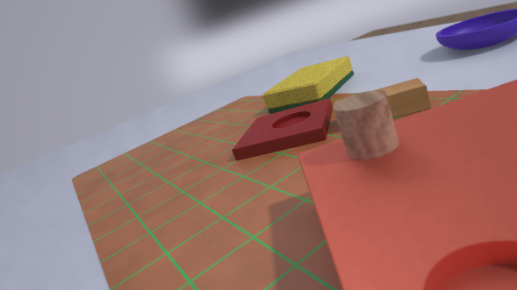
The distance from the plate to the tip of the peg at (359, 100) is 25 mm.
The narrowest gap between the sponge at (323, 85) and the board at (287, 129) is 22 mm.
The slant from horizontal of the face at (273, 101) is 90°.
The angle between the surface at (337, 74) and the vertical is 1°.
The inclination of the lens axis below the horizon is 18°.
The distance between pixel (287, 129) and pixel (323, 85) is 106 mm.
